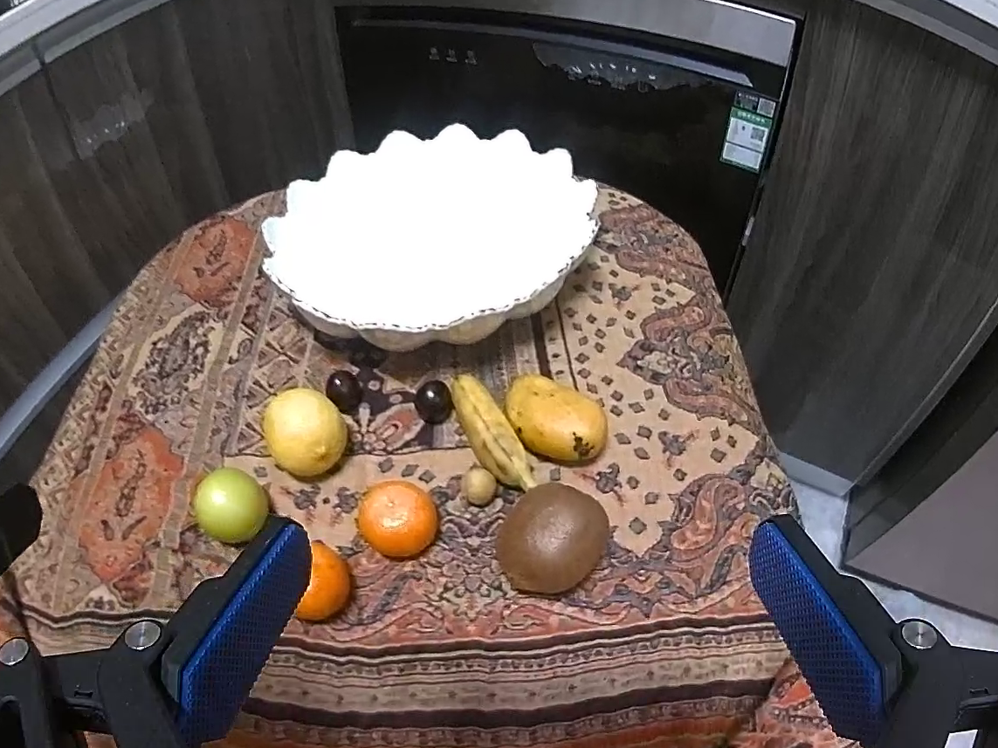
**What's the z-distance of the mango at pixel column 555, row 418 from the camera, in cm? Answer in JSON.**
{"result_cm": 33.5}

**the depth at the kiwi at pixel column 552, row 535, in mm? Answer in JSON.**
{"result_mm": 272}

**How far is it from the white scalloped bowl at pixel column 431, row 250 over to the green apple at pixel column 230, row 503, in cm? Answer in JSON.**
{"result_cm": 29.7}

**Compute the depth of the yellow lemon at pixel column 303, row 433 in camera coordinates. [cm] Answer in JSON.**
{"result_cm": 31.3}

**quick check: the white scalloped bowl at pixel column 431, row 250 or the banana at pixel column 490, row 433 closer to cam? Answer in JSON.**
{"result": "banana"}

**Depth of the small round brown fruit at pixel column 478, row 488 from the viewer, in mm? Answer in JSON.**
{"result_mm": 322}

